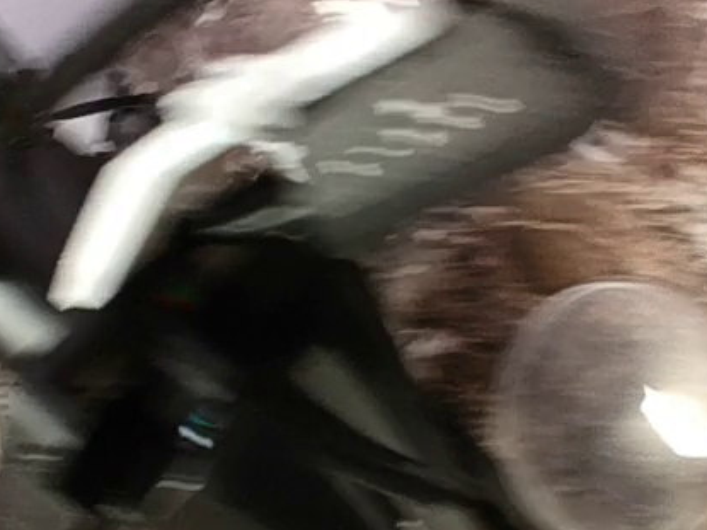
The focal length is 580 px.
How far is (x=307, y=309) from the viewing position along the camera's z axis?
0.135 metres

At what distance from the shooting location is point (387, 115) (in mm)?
74

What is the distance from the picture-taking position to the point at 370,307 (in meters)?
0.144

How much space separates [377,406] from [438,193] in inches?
3.15

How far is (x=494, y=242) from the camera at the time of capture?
15.6 cm

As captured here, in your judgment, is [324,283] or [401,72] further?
[324,283]

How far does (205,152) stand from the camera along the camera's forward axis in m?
0.083

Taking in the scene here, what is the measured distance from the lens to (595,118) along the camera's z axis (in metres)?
0.067

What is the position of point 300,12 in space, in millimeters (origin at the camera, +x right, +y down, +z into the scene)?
(-22, -110, 239)

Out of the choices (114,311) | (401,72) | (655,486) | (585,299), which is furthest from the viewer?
(585,299)

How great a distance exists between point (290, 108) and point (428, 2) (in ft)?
0.076

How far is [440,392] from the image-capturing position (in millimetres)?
167

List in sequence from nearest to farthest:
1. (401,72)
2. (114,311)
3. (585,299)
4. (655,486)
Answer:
(401,72)
(114,311)
(655,486)
(585,299)

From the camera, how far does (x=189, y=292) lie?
10.8cm

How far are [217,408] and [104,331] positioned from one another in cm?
2.3

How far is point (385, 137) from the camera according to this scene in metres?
0.075

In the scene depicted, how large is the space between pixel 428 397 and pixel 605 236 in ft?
0.236

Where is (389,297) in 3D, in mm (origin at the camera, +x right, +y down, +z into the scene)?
(11, 10, 186)

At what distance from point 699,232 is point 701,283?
0.036ft

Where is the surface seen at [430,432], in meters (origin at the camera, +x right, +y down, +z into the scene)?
(0.020, 0.044, 0.149)

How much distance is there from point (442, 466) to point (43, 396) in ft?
0.354

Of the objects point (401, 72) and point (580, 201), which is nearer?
point (401, 72)

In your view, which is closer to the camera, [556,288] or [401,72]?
[401,72]
